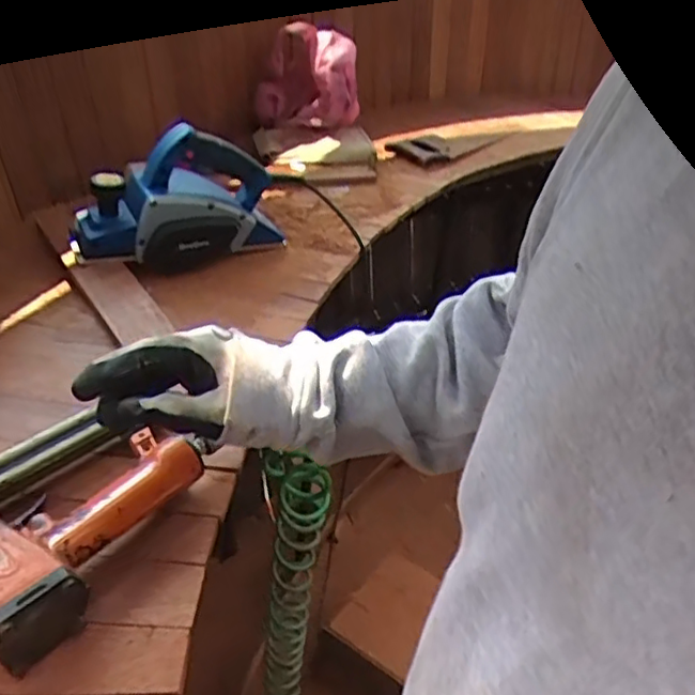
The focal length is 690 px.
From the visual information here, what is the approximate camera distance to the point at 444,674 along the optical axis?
31.4cm

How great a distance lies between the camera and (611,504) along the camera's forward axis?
8.77 inches

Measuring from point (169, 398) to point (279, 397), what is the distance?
73mm

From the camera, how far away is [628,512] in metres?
0.215

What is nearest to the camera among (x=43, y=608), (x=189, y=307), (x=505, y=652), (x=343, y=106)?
(x=505, y=652)

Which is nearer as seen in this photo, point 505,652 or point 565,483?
point 565,483

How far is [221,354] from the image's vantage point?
45.9cm

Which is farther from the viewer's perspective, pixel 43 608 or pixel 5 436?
pixel 5 436

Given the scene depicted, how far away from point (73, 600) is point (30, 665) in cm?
4.6

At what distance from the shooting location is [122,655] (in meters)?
0.461

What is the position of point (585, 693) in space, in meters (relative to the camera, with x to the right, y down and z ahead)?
(0.077, 0.112, 0.222)

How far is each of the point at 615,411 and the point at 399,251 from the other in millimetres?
1639

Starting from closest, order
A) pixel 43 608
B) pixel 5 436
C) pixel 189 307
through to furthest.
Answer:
pixel 43 608, pixel 5 436, pixel 189 307

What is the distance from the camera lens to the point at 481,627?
291 millimetres

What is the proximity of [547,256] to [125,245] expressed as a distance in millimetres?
674

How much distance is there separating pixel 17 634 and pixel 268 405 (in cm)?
20.8

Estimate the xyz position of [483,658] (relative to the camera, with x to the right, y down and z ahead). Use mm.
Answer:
(56, 128, 283)

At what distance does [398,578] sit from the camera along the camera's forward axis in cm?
134.4

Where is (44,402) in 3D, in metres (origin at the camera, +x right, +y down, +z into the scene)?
(-0.294, 0.053, 0.666)

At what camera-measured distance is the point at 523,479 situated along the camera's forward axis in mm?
266

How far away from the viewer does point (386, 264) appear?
181.2cm

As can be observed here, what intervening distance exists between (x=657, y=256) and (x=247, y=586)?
135.0 centimetres

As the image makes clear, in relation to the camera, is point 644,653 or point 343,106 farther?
point 343,106
